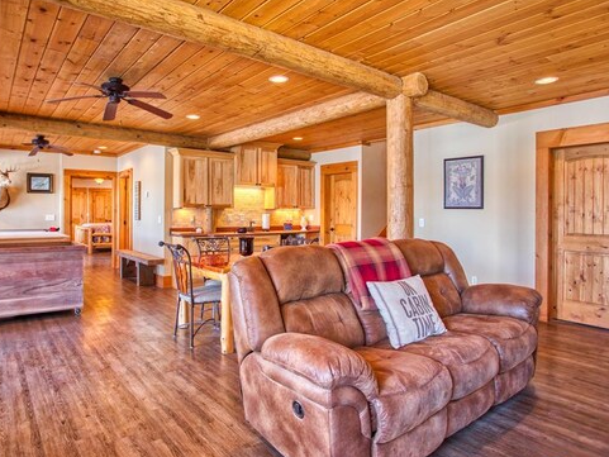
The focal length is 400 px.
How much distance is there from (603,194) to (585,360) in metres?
1.97

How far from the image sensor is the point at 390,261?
294 cm

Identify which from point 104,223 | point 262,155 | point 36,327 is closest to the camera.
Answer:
point 36,327

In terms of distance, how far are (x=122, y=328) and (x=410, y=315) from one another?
3.14m

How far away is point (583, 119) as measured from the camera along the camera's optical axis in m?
4.76

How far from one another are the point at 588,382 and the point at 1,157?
9272 millimetres

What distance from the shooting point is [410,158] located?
3.89m

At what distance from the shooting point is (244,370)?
7.44 feet

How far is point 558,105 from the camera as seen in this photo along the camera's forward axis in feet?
16.1

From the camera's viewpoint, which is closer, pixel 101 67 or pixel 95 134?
pixel 101 67

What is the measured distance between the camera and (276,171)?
7.50 m

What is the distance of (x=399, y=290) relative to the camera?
2711 millimetres

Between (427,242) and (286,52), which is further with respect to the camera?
(427,242)

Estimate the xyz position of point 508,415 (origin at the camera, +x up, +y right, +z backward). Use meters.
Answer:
(-1.18, 1.27, -2.69)

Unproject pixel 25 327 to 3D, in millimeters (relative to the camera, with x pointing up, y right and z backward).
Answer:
(-1091, -3078, -4178)

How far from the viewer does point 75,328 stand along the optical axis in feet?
13.7

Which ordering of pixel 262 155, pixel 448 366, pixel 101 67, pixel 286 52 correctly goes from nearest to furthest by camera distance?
pixel 448 366, pixel 286 52, pixel 101 67, pixel 262 155

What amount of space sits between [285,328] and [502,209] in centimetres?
414

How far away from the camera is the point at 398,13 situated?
264 cm

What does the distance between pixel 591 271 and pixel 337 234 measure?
414cm

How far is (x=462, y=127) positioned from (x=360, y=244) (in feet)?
11.7

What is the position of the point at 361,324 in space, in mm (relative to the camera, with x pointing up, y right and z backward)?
(-607, 350, -2604)

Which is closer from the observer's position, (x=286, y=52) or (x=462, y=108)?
(x=286, y=52)
